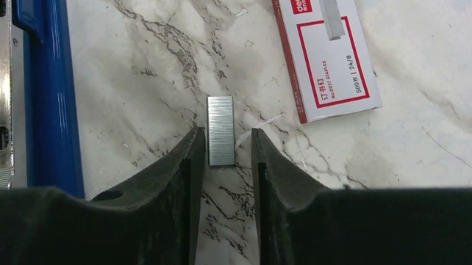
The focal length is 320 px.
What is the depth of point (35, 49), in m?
0.143
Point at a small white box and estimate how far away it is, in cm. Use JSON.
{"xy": [326, 49], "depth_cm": 15.6}
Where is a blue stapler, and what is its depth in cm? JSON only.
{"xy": [48, 62], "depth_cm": 14.4}
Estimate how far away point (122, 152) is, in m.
0.150
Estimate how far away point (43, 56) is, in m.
0.143
